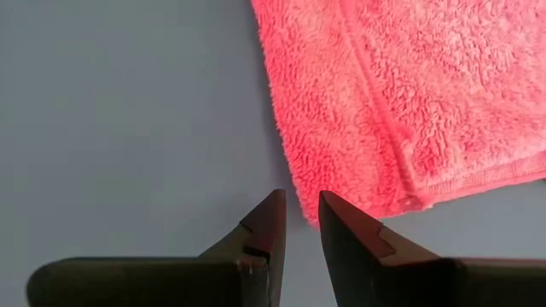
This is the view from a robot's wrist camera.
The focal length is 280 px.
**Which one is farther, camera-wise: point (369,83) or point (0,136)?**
point (369,83)

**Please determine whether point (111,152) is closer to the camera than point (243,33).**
yes

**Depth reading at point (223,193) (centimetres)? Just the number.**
13.7

